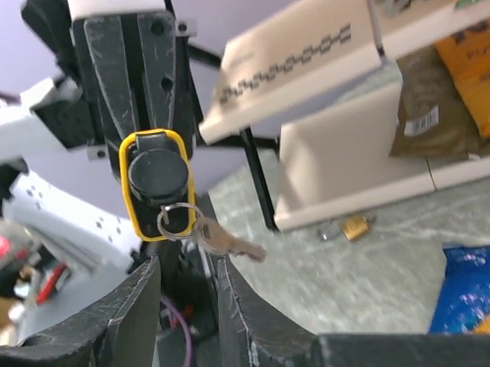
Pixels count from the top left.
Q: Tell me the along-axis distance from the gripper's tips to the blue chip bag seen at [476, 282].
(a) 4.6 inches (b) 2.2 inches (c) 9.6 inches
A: (a) 4.6 inches
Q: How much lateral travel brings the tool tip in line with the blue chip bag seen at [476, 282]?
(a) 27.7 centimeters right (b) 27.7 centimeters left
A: (a) 27.7 centimeters right
